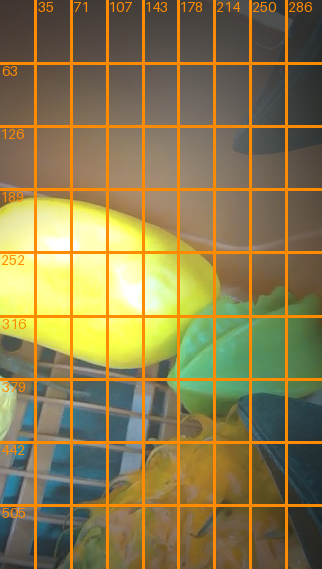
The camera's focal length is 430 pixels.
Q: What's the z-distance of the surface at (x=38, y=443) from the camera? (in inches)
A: 8.5 inches.
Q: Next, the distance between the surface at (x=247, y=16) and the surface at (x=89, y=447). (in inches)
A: 7.8 inches.
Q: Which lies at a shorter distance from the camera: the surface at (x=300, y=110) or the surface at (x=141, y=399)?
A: The surface at (x=300, y=110).
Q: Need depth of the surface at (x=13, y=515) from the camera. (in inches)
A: 8.0 inches.
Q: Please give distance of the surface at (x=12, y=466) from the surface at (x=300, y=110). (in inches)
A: 7.8 inches.
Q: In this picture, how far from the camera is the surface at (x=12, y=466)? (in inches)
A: 8.3 inches.
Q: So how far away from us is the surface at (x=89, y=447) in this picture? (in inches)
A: 8.7 inches.
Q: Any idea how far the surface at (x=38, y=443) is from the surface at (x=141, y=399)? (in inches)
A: 2.1 inches.
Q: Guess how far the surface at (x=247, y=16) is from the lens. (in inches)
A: 4.5 inches.
